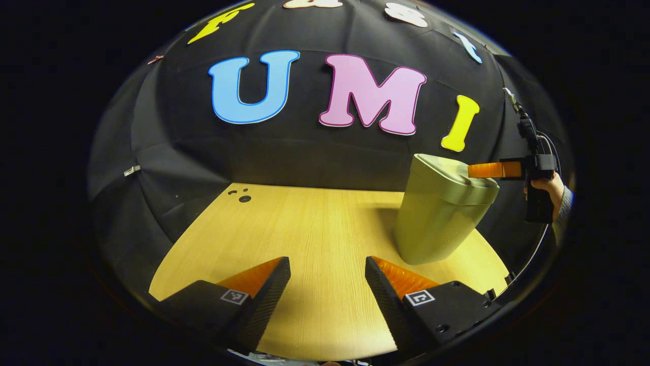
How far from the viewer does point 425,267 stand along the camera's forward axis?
343 mm

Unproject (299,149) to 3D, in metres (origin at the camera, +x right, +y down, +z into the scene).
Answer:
(-0.095, -0.147, 0.544)

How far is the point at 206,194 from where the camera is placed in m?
0.607

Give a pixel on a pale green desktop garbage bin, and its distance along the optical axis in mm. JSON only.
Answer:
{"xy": [439, 213], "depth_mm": 262}

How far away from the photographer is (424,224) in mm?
302

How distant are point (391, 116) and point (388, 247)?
1.550 feet

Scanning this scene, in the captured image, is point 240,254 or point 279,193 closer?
point 240,254

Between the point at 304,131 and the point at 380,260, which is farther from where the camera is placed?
the point at 304,131

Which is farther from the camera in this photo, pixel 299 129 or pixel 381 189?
pixel 381 189

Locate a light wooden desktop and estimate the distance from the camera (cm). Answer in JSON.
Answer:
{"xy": [304, 228], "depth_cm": 48.5}

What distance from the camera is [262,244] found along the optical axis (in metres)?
0.402

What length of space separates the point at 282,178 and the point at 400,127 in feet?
1.625

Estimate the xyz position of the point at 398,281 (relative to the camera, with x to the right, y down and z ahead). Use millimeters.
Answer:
(52, 78, 90)

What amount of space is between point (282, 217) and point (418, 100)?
2.149ft

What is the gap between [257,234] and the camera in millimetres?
438

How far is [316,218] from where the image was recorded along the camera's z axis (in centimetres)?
53.4

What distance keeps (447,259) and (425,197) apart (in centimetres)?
28.8

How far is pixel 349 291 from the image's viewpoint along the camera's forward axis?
0.293 metres

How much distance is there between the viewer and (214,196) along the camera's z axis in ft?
1.919
